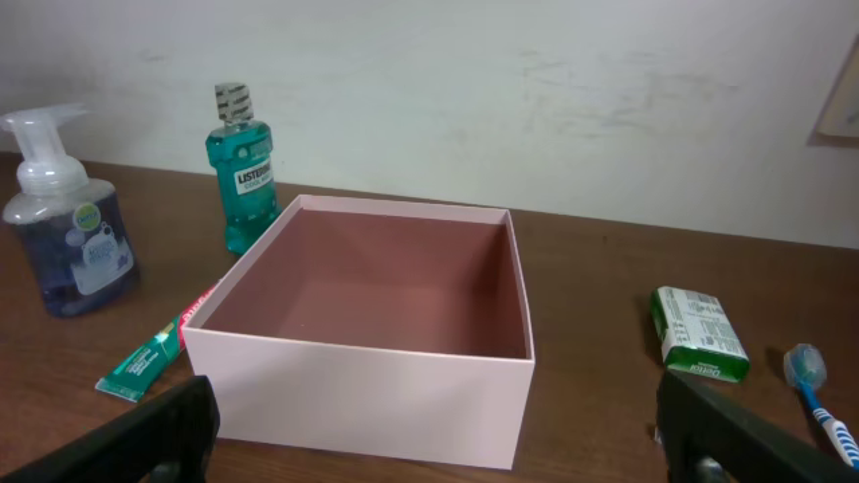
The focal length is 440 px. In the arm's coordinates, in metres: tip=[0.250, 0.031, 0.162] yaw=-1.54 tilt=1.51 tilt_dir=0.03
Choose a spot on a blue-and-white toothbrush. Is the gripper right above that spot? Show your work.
Blue-and-white toothbrush: at (803, 360)
Spot straight below the gripper: below the picture
Gap right in the picture: about 0.300 m
Gap up in the picture: about 0.189 m
Picture right, in the arm's axes = (cos(yaw), sin(yaw)) = (cos(-1.54), sin(-1.54)) = (0.031, -1.000)
Picture up, in the arm's axes = (-sin(yaw), cos(yaw)) = (1.000, 0.031)
Move = gap right * picture right + gap up * picture up = 0.300 * (0.031, -1.000) + 0.189 * (1.000, 0.031) = (0.198, -0.294) m
Goal = tip + move = (0.250, 0.031) + (0.198, -0.294) = (0.448, -0.263) m
Length of the move = sqrt(0.198^2 + (-0.294)^2) = 0.354 m
Lined up (within 0.02 m)? 0.354 >= 0.02, so no
